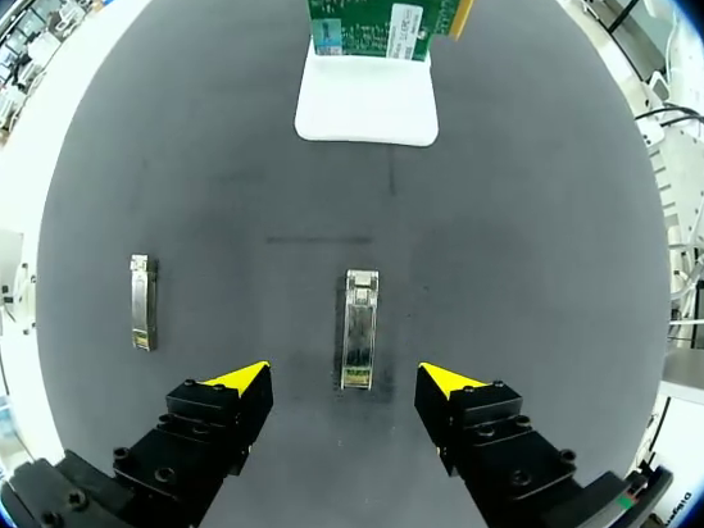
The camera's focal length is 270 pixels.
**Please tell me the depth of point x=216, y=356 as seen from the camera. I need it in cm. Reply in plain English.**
Along the camera's viewing axis, point x=216, y=356 is 12.3 centimetres out.

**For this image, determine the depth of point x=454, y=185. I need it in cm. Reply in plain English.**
Point x=454, y=185 is at a depth of 13.5 centimetres.

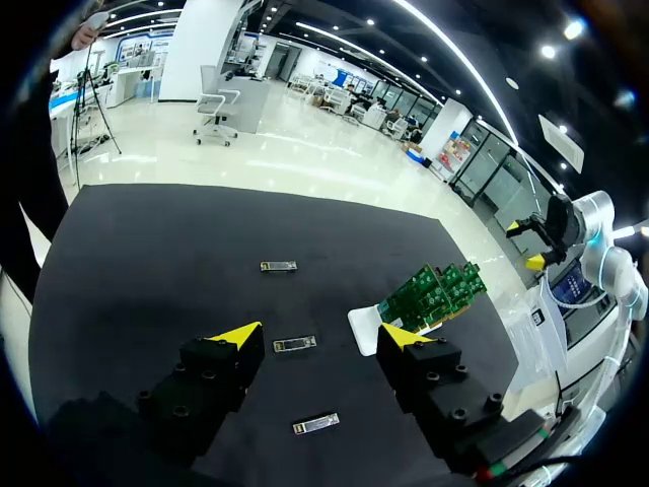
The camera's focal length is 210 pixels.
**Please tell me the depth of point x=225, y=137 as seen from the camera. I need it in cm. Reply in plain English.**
Along the camera's viewing axis, point x=225, y=137 is 211.6 centimetres out.

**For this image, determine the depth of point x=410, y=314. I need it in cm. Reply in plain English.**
Point x=410, y=314 is at a depth of 26.4 centimetres.

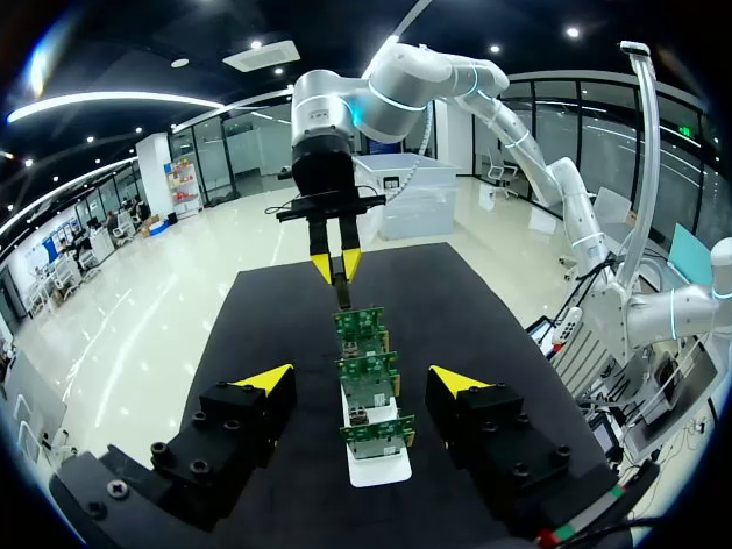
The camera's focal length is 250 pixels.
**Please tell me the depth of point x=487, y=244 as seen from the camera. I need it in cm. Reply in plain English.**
Along the camera's viewing axis, point x=487, y=244 is 252.3 centimetres out.

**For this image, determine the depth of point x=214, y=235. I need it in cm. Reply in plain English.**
Point x=214, y=235 is at a depth of 340.7 centimetres.

